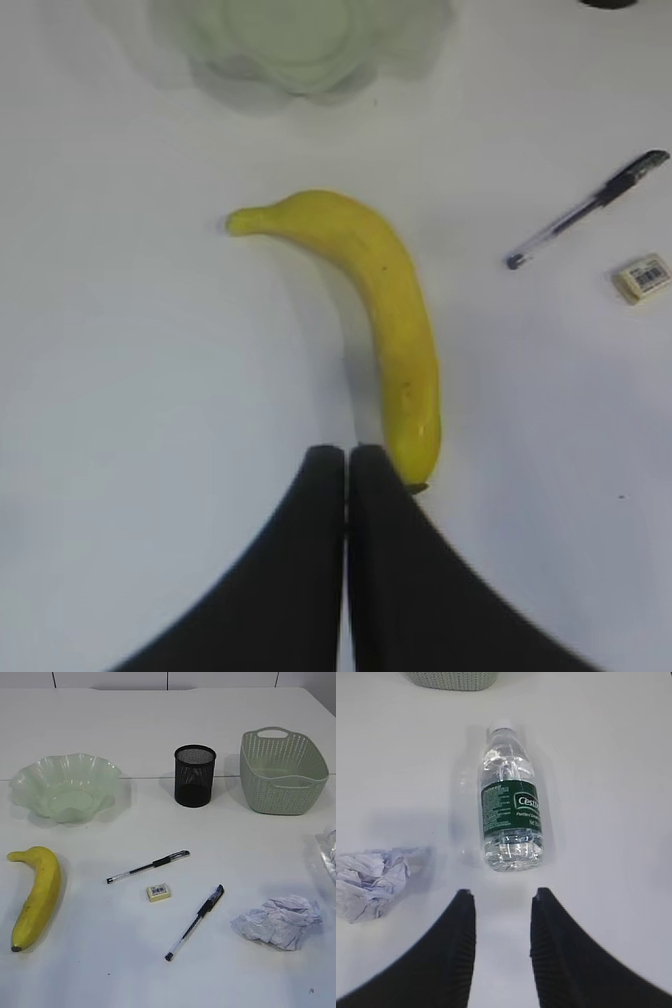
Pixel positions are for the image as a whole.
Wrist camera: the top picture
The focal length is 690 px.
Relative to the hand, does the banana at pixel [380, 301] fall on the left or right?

Right.

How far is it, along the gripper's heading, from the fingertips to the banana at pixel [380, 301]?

~26.5 centimeters.

